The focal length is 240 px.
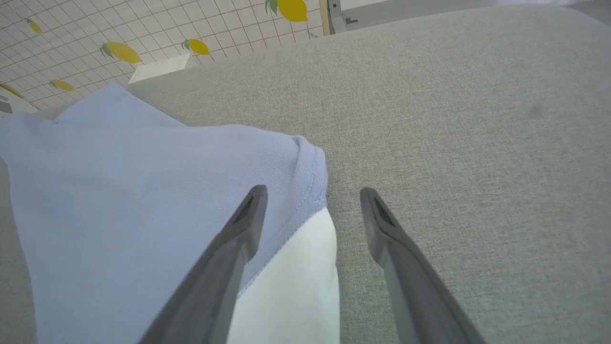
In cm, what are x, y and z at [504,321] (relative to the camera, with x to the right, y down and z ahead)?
(10.1, 7.6, 11.4)

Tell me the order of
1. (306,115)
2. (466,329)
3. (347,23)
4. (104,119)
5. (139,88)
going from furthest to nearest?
(347,23) → (139,88) → (104,119) → (306,115) → (466,329)

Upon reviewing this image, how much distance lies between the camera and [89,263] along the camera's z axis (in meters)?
0.169

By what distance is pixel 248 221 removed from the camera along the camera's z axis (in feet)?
0.267

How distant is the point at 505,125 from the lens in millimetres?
177

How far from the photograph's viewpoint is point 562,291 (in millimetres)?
120

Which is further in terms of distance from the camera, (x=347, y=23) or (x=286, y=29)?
(x=347, y=23)

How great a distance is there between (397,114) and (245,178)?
0.134m

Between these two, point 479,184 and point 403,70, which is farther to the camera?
point 403,70

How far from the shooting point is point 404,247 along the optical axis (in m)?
0.075

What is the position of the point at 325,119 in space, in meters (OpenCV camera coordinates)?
(0.018, -0.045, 0.206)

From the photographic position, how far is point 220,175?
0.183 metres

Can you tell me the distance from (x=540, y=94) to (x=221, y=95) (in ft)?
0.984

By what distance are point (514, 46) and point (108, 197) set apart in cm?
41.1

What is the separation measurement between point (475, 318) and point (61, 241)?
0.296 m

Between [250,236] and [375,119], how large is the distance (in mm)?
155

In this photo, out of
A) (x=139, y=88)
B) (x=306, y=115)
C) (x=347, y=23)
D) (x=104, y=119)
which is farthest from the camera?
(x=347, y=23)

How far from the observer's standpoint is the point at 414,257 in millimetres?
71

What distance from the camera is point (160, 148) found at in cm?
21.7

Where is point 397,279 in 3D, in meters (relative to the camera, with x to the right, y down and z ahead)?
(0.027, 0.032, 0.068)

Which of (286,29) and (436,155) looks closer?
(436,155)

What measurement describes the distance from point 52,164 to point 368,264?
32.6 cm

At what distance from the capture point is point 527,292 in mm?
121
